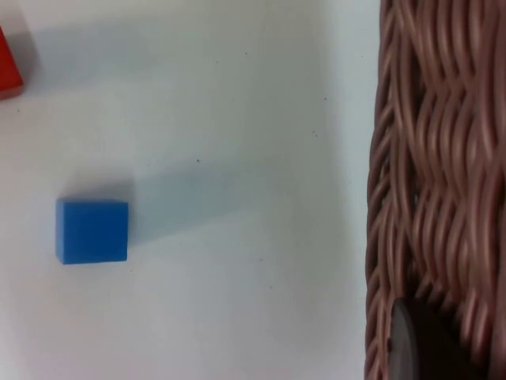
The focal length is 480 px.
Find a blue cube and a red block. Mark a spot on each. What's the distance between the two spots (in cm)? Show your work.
Blue cube: at (92, 231), depth ~ 22.5 cm
Red block: at (9, 72), depth ~ 20.8 cm
Gap in the image plane ~ 7.5 cm
Depth gap = 22.5 - 20.8 = 1.7 cm
Distance = sqrt(gap in the image plane**2 + depth gap**2) = sqrt(7.5**2 + 1.7**2) = 7.7 cm
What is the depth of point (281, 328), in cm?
30.6
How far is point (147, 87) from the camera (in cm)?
26.4
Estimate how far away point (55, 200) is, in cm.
24.3
